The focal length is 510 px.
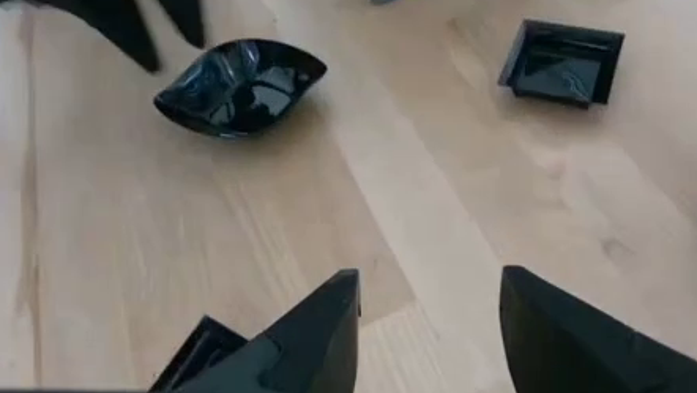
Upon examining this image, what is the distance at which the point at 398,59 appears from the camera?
1.146ft

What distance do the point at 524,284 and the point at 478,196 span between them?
187mm

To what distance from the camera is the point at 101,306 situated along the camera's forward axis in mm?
278

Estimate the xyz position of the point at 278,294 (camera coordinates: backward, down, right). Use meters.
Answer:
(-0.263, 0.050, -0.035)

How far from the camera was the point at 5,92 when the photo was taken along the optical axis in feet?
1.328

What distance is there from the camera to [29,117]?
1.254ft

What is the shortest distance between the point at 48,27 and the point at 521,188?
416 mm

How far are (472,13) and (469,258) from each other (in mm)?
198

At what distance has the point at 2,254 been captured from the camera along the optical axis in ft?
1.022

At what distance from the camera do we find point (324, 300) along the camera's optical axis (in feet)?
0.287

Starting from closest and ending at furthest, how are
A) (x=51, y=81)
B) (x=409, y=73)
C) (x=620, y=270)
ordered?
(x=620, y=270)
(x=409, y=73)
(x=51, y=81)

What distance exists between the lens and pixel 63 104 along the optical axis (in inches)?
15.11

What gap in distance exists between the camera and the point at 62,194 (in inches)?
13.03

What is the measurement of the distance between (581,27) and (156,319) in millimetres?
302

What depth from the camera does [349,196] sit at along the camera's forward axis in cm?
29.0

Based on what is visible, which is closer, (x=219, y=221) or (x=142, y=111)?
(x=219, y=221)

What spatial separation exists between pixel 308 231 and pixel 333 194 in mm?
26

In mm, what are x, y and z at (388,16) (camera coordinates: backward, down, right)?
(-377, -133, 30)

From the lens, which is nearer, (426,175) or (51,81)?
(426,175)

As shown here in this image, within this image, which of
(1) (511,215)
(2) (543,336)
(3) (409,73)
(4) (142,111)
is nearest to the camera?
(2) (543,336)

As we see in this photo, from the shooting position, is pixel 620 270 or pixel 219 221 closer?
pixel 620 270

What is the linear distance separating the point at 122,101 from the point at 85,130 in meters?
0.032

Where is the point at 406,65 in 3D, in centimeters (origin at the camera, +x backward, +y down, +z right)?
(-34.4, -8.8, 3.9)
